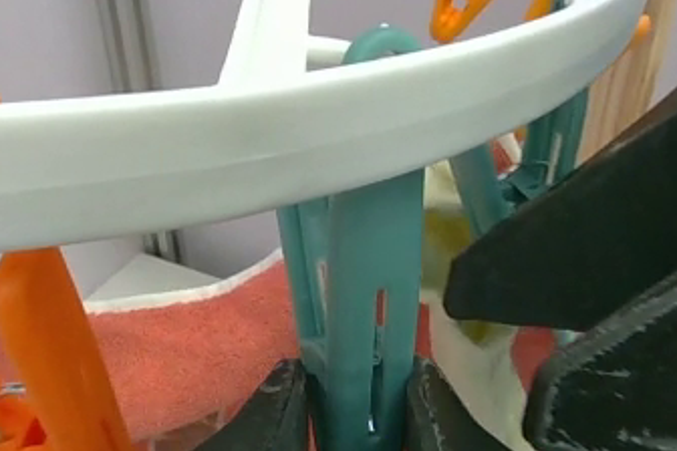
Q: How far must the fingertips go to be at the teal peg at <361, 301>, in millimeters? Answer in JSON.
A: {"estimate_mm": 32}
